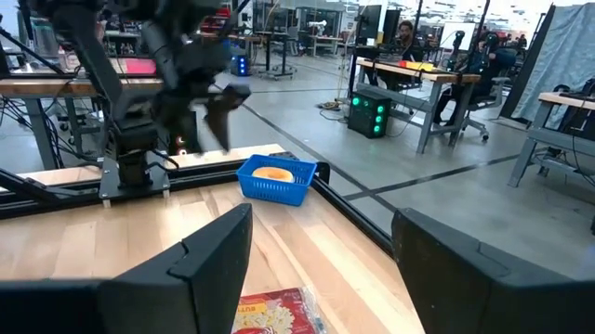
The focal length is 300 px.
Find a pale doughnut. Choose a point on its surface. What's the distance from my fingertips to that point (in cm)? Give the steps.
Where the fingertips would meet: pixel (325, 216), depth ≈ 10.9 cm
Pale doughnut: pixel (274, 173), depth ≈ 67.7 cm
Ahead = object depth − fingertip depth = 67.7 − 10.9 = 56.8 cm
Right of the fingertips ≈ -5.8 cm
Down from the fingertips ≈ 0.1 cm
Total distance = √(ahead² + right² + down²) = √(56.8² + (-5.8)² + 0.1²) = 57.1 cm
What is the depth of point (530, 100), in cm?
444.1
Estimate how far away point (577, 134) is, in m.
2.333
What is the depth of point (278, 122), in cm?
391.5
